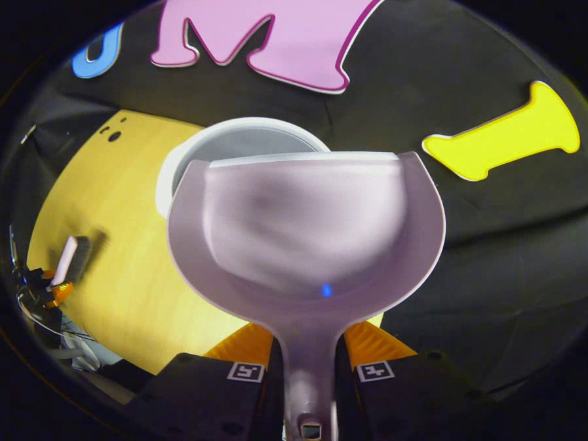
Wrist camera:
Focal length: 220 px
Can you tell me whether the point at (273, 65) or the point at (311, 265) is closer to the camera?
A: the point at (273, 65)
B: the point at (311, 265)
B: the point at (311, 265)
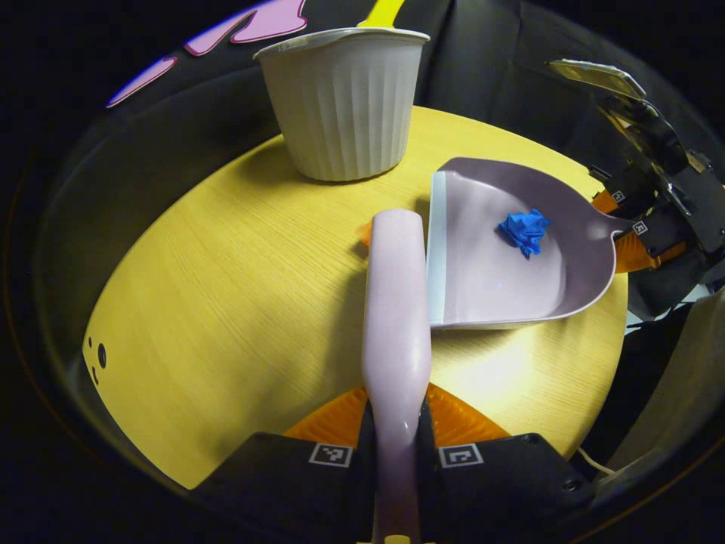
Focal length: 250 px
Can you tell me whether the point at (575, 369) or the point at (343, 434) is closer to the camera?
A: the point at (343, 434)
B: the point at (575, 369)
A: the point at (343, 434)
